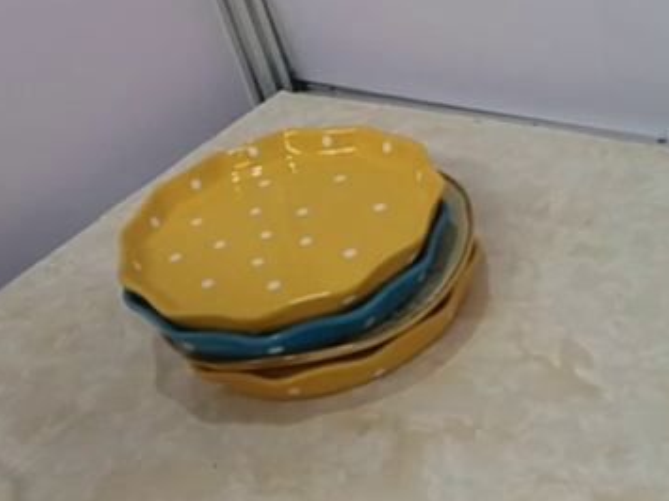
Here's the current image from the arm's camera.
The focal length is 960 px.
(1) 10 inches — is the point at column 223, row 183 closer than that to the camera?
[a] Yes
[b] No
Solution: b
(2) 30 inches — is the point at column 330, row 436 closer than that to the camera?
[a] Yes
[b] No
Solution: a
(3) 40 inches — is the point at column 6, row 404 closer than that to the camera?
[a] Yes
[b] No
Solution: a
(4) 50 inches — is the point at column 193, row 200 closer than that to the camera?
[a] Yes
[b] No
Solution: a
(5) 12 inches — is the point at column 178, row 183 closer than that to the camera?
[a] No
[b] Yes
Solution: a
